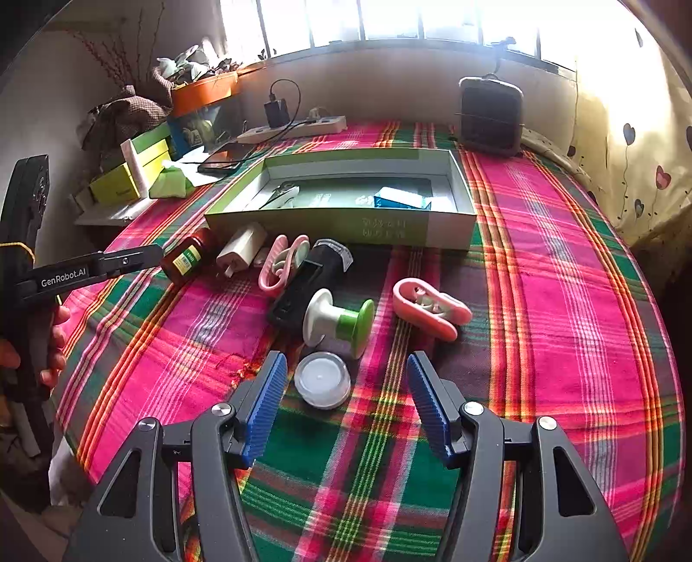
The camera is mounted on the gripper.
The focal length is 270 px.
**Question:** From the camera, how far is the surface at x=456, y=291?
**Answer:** Around 17.4 cm.

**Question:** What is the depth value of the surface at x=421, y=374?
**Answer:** Around 9.5 cm.

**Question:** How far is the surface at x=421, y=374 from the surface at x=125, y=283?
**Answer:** Around 32.3 cm.

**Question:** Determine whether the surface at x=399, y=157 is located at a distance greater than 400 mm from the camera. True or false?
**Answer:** False.

